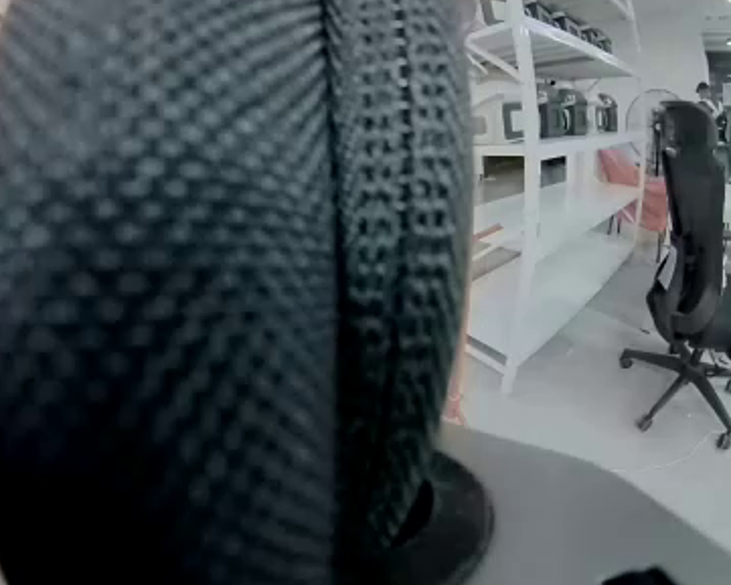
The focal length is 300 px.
Q1. Find the real distance, not the image one, between the spot at column 491, row 241 and the spot at column 495, row 280. In inches, please.
A1. Best guess: 31.3 in.

Q2. Could you estimate how far the spot at column 547, row 37 is from the camera? In inches, please.
A2. Depth: 32.8 in.

Q3. Given the spot at column 535, row 152 and the spot at column 521, row 134, return the one closer to the camera.
A3. The spot at column 535, row 152, it seems.

Q4. The spot at column 533, row 156 or the spot at column 491, row 241, which one's closer?
A4. It looks like the spot at column 533, row 156 is nearer.

